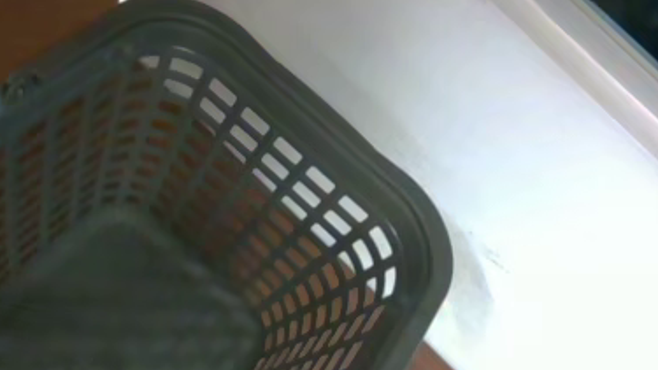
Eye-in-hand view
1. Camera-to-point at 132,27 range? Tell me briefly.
Its depth is about 394 millimetres.
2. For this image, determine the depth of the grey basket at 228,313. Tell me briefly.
The depth is 587 millimetres.
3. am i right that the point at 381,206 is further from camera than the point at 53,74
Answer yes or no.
yes
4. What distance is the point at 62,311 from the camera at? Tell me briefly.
503 millimetres, roughly.
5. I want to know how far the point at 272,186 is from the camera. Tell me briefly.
The depth is 499 millimetres.
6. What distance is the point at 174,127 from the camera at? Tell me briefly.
Maybe 491 millimetres.
